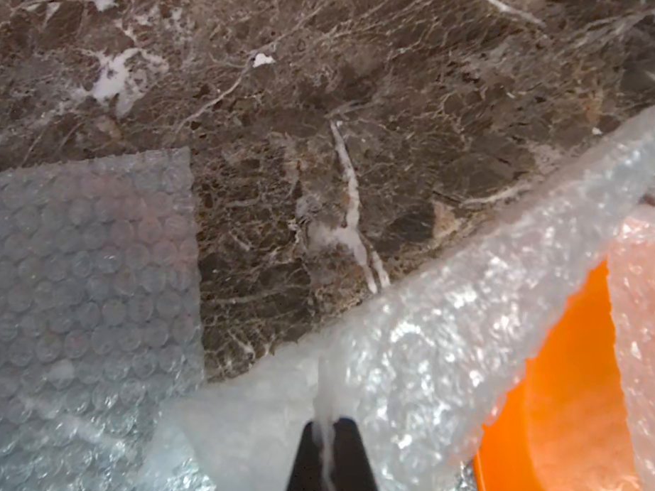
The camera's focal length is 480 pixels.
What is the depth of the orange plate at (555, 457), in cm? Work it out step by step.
Physical span ≈ 6.0 cm
Opposite edges: (475, 465), (630, 438)
Span in pixels = √((630 - 475)² + (465 - 438)²) = 157 px
Distance from the camera = focal length · physical span / span in pixels = 480 · 6.0 / 157 = 18.3 cm
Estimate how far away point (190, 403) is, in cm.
18.6
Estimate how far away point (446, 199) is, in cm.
20.6
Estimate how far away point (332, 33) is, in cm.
21.9
